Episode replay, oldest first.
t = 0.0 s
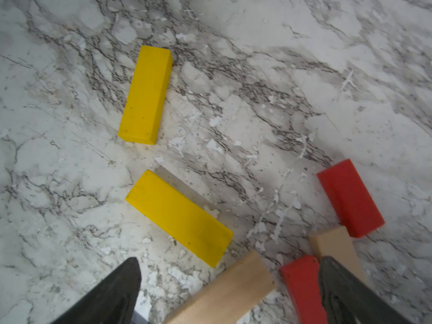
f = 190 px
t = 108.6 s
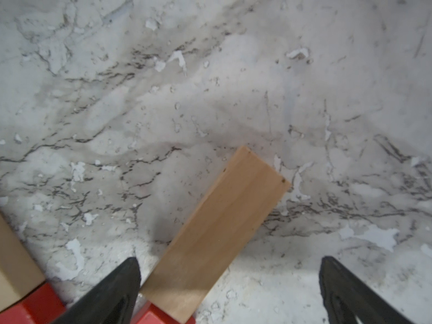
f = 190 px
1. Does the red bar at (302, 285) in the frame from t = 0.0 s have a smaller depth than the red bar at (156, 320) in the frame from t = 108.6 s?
No
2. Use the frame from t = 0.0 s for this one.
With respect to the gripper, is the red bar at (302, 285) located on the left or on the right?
right
